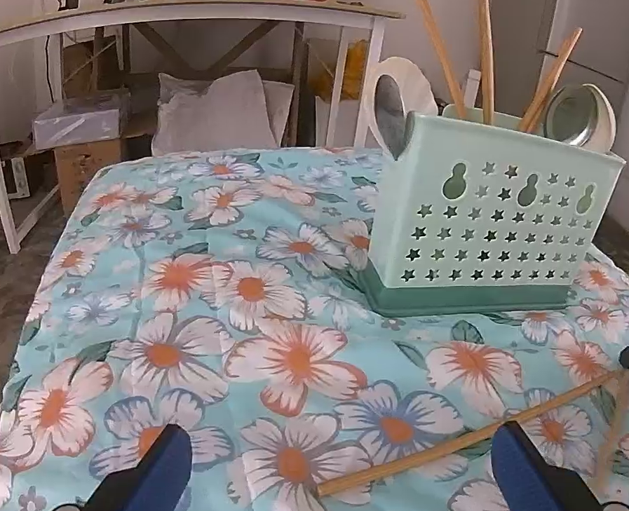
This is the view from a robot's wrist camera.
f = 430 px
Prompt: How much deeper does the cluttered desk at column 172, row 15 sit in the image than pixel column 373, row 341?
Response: 0.670 meters

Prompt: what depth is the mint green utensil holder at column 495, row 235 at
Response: 0.285 meters

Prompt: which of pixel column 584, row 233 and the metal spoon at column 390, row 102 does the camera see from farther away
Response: pixel column 584, row 233

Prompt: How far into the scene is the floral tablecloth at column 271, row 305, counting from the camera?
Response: 0.264 meters

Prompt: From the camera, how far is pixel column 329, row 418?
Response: 0.207 meters

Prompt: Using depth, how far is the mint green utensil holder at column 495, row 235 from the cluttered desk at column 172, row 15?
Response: 0.999 meters

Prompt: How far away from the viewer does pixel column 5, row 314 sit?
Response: 0.956 meters

